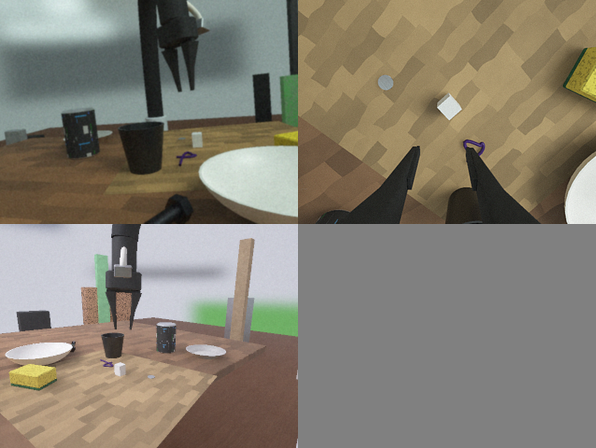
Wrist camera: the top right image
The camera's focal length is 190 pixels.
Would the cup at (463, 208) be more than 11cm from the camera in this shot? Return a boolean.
True
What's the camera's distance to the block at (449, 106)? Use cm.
About 23.1cm
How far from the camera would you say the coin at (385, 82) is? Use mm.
About 246mm
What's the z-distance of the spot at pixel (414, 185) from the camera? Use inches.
About 11.4in
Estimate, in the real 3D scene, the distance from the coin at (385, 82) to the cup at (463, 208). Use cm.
About 19.3cm
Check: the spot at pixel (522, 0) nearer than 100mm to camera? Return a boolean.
False
